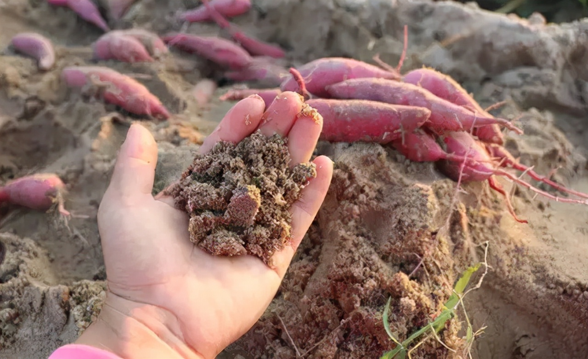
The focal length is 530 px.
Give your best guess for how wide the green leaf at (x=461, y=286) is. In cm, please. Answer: Roughly 0.8 centimeters
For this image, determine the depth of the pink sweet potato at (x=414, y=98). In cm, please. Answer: Roughly 45.0 centimeters
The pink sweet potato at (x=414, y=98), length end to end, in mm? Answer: Roughly 170 millimeters
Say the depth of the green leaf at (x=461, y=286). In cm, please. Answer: Roughly 36.1 centimeters
